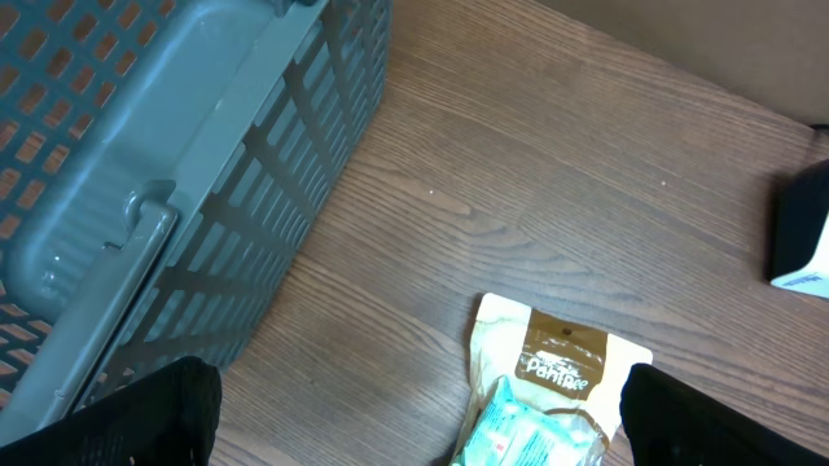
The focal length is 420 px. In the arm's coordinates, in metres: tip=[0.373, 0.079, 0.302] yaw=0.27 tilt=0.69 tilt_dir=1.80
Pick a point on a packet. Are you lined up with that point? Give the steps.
Packet: pixel (551, 364)
Spot straight below the gripper: (403, 344)
Error right in the image ≈ 0.123 m
Error up in the image ≈ -0.014 m
Image right, in the arm's axes = (cos(yaw), sin(yaw)) = (cos(0.27), sin(0.27)) = (0.964, 0.267)
Image up, in the arm's axes = (-sin(yaw), cos(yaw)) = (-0.267, 0.964)
Move = error right × image right + error up × image up = 0.123 × (0.964, 0.267) + (-0.014) × (-0.267, 0.964) = (0.122, 0.019) m
Target = tip + move = (0.373, 0.079) + (0.122, 0.019) = (0.495, 0.098) m
Length of the move = √(0.122² + 0.019²) = 0.123 m
Lined up (within 0.02 m)? 0.123 ≥ 0.02, so no
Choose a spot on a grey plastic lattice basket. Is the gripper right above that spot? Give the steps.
Grey plastic lattice basket: pixel (188, 108)
Spot straight below the gripper: (403, 344)
Error right in the image ≈ -0.219 m
Error up in the image ≈ 0.229 m
Image right, in the arm's axes = (cos(yaw), sin(yaw)) = (cos(0.27), sin(0.27)) = (0.964, 0.267)
Image up, in the arm's axes = (-sin(yaw), cos(yaw)) = (-0.267, 0.964)
Move = error right × image right + error up × image up = -0.219 × (0.964, 0.267) + 0.229 × (-0.267, 0.964) = (-0.272, 0.162) m
Target = tip + move = (0.373, 0.079) + (-0.272, 0.162) = (0.101, 0.241) m
Length of the move = √((-0.272)² + 0.162²) = 0.317 m
Lined up (within 0.02 m)? 0.317 ≥ 0.02, so no
